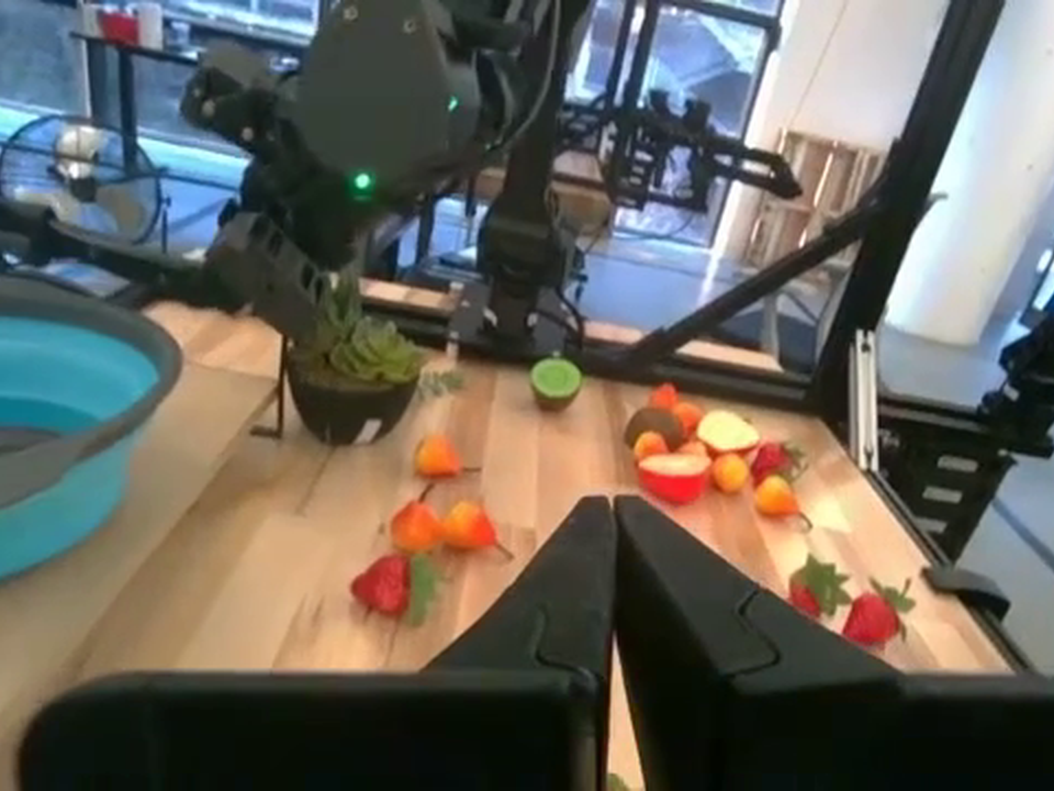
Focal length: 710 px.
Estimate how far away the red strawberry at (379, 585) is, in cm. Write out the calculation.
Physical size ≈ 3.3 cm
Endpoints: (352, 585), (409, 585)
Apparent size = 409 - 352 = 57 px
Distance = focal length · physical size / apparent size = 710 · 3.3 / 57 = 41.1 cm
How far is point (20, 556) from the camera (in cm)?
29.5
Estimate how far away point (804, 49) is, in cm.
407.7
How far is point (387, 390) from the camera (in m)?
0.532
